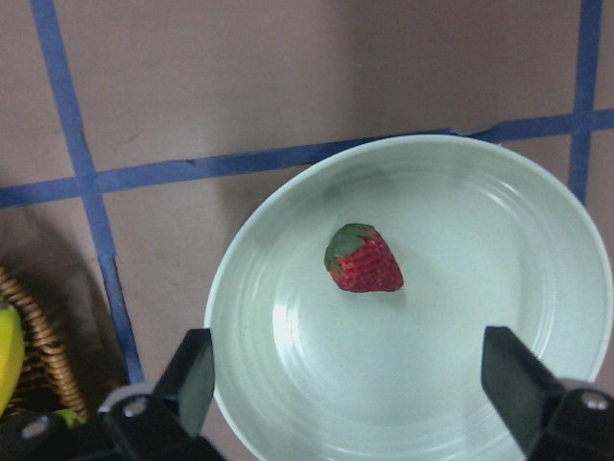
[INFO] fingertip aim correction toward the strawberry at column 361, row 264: 0.8 centimetres right; 1.5 centimetres up
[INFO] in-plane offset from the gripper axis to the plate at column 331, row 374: 0.4 centimetres left; 5.4 centimetres down
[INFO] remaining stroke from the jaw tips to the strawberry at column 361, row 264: 4.3 centimetres
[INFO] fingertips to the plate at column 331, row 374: 8.9 centimetres
